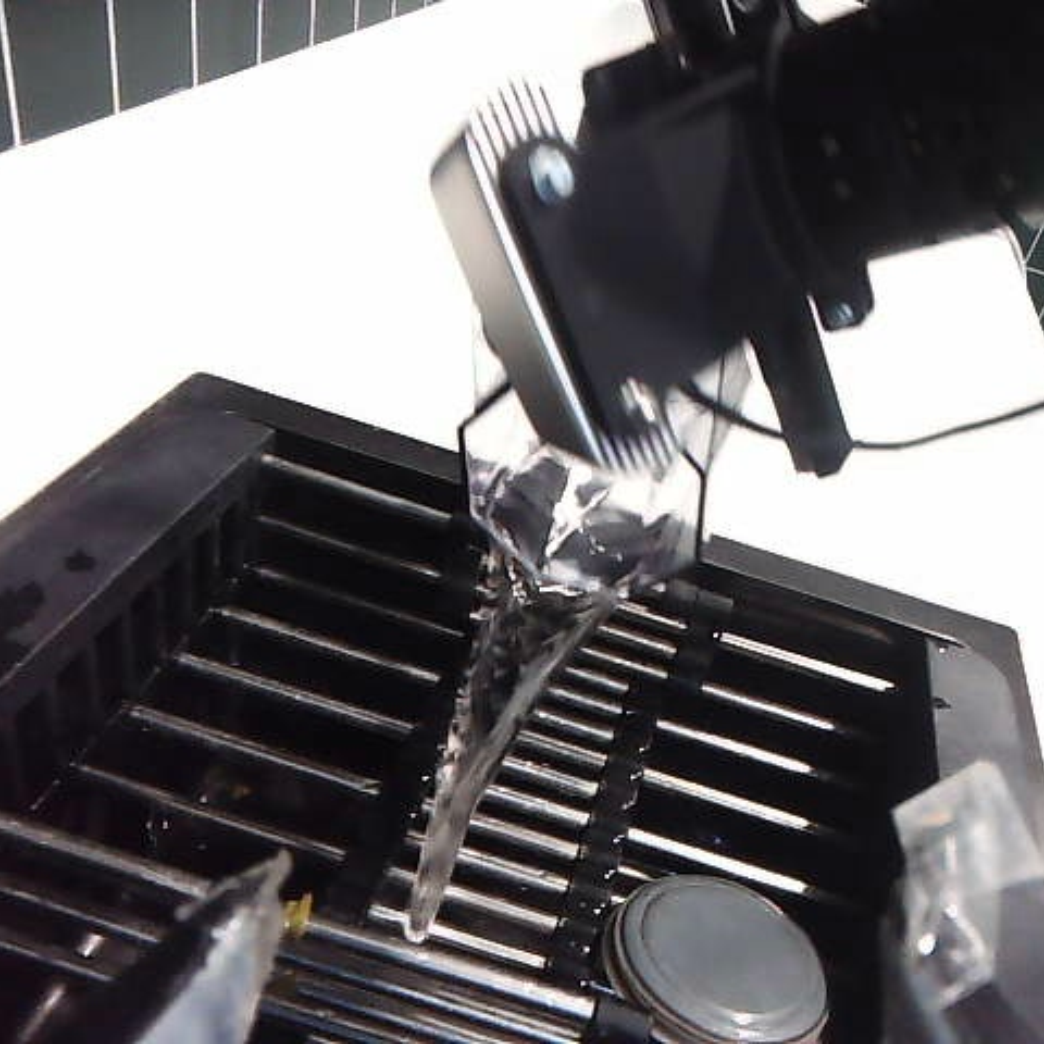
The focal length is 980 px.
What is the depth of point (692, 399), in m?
0.21
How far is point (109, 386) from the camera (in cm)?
43.8
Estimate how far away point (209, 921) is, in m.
0.09
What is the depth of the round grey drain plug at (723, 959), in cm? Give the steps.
True span ~ 7.9 cm
Edge pixels: (603, 959), (818, 959)
Span in the image = 818 - 603 = 215 px
Distance from the camera = focal length * true span / span in the image = 980 * 7.9 / 215 = 36.0 cm
